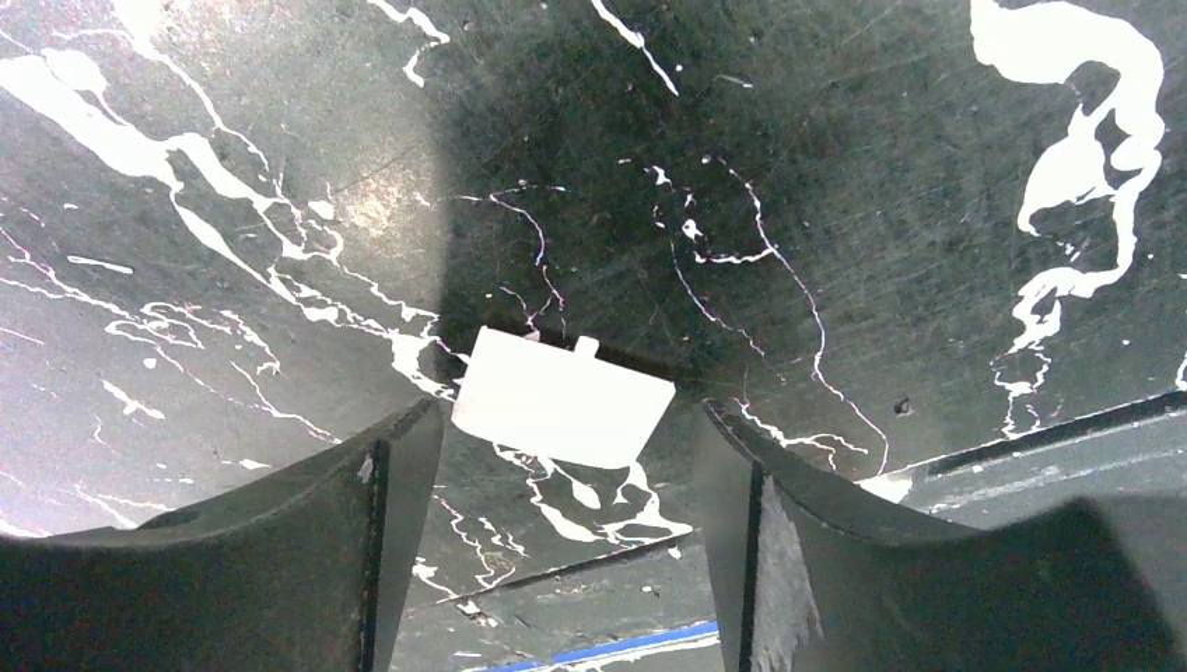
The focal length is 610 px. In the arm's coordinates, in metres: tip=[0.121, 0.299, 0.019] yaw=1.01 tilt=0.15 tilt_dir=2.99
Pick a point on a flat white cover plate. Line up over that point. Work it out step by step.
Flat white cover plate: at (560, 399)
Where the gripper would land: (563, 408)
Gap right in the picture ≈ -0.001 m
Gap up in the picture ≈ 0.003 m
Picture right, in the arm's axes = (cos(yaw), sin(yaw)) = (cos(1.01), sin(1.01)) = (0.532, 0.847)
Picture up, in the arm's axes = (-sin(yaw), cos(yaw)) = (-0.847, 0.532)
Move = gap right × picture right + gap up × picture up = -0.001 × (0.532, 0.847) + 0.003 × (-0.847, 0.532) = (-0.003, 0.001) m
Target = tip + move = (0.121, 0.299) + (-0.003, 0.001) = (0.118, 0.300) m
Distance to move = √((-0.003)² + 0.001²) = 0.003 m
Already lined up (within 0.02 m)? 0.003 < 0.02, so yes
